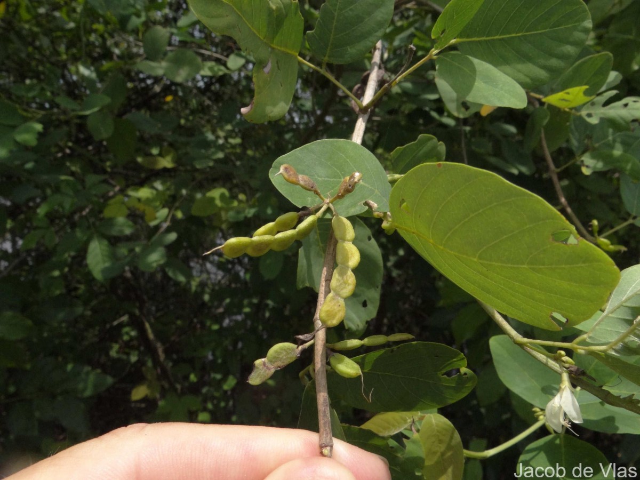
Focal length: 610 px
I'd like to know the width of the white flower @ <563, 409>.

1.4 cm or so.

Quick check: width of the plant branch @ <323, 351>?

That'd be about 0.4 cm.

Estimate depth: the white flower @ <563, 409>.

Close to 23.4 cm.

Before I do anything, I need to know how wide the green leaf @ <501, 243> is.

Approximately 3.8 cm.

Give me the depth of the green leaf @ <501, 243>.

About 19.6 cm from the camera.

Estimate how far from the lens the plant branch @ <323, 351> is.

It's about 21.8 cm away.

